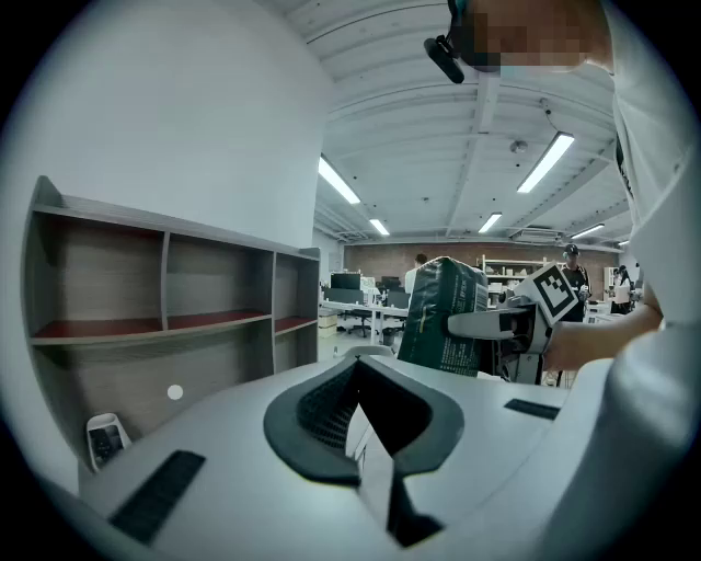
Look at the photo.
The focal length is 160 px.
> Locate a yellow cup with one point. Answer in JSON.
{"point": null}
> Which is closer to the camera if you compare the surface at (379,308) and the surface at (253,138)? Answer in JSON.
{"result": "surface at (253,138)"}
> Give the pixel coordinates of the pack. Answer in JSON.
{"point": [443, 319]}
